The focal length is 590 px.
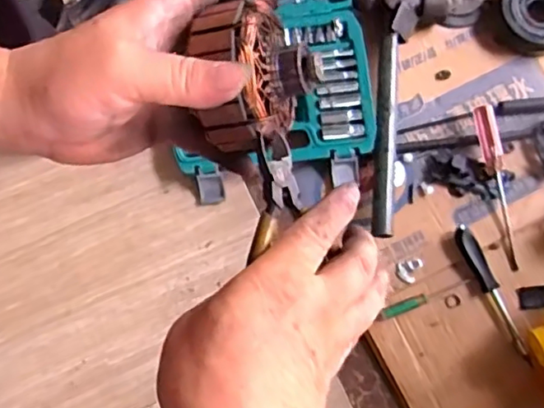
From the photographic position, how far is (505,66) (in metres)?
0.789

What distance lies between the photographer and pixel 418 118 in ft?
2.521

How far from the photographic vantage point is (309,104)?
740 millimetres

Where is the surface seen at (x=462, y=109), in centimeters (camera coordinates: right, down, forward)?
(24.8, -12.2, 76.9)

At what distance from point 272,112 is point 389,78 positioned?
1.563ft

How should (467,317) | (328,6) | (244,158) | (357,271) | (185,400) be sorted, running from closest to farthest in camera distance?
(185,400) → (357,271) → (244,158) → (467,317) → (328,6)

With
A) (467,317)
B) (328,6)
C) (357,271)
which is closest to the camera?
(357,271)

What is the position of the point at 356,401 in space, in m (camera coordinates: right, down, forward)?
(0.101, 0.235, 0.698)

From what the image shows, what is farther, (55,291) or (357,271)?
(55,291)

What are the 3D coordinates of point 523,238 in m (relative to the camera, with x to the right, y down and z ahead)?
(0.305, 0.042, 0.721)

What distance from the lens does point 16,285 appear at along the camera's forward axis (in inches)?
28.47

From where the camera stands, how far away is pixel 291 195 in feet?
1.000

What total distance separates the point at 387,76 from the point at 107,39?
534mm

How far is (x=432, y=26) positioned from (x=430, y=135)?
6.20 inches

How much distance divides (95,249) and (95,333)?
104 mm

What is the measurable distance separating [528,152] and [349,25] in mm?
279

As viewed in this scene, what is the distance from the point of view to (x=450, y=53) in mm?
798

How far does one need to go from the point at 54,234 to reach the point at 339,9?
471mm

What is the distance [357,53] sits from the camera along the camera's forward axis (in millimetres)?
759

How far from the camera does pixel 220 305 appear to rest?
9.95 inches

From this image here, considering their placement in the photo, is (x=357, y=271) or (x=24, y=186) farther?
(x=24, y=186)

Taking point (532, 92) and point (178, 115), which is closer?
point (178, 115)

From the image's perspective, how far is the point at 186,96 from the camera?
0.267 metres
